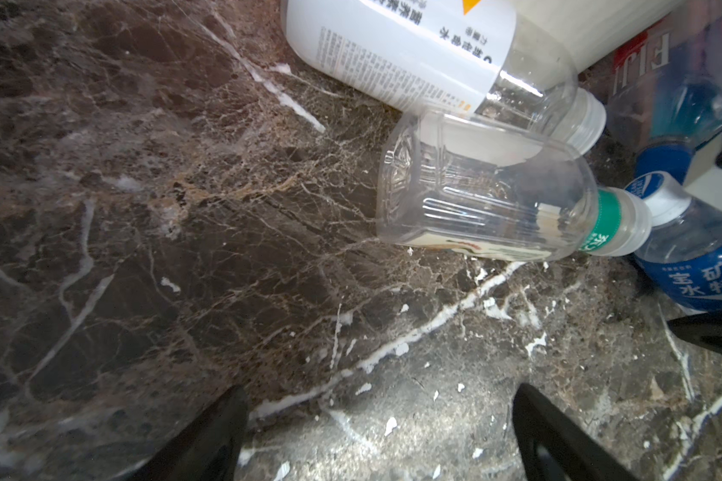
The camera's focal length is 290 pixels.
Lining the jaws up with the red-and-blue labelled bottle near (x=677, y=76) requires a translation of 0.211 m to the right and 0.090 m up.
In the camera picture, the jaws need to travel toward the white-labelled bottle near (x=398, y=45) by going up.
Right now, the blue-labelled bottle near (x=708, y=262) is 0.233 m from the gripper tips.
Aligning the TCP with the white-labelled bottle near (x=398, y=45) requires a shift to the right.
